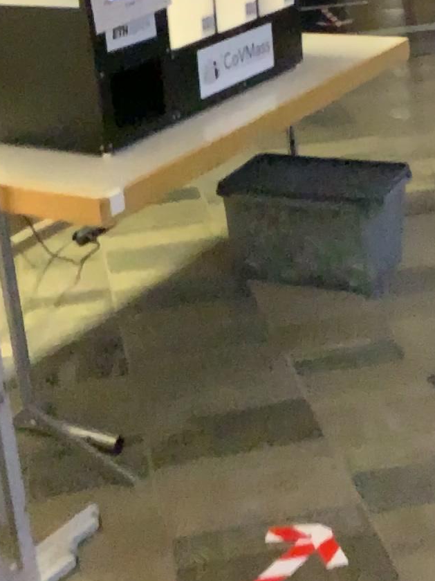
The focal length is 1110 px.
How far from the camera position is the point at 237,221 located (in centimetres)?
370

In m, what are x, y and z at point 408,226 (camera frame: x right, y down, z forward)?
(0.70, -0.24, 4.05)

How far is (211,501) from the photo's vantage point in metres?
2.63

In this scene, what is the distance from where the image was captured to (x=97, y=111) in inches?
108

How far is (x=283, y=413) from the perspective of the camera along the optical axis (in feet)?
9.72

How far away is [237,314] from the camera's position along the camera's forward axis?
139 inches

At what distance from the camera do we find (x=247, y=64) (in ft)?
10.6

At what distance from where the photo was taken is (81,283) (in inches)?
152

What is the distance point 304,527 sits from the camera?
8.20ft

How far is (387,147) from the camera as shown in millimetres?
4914
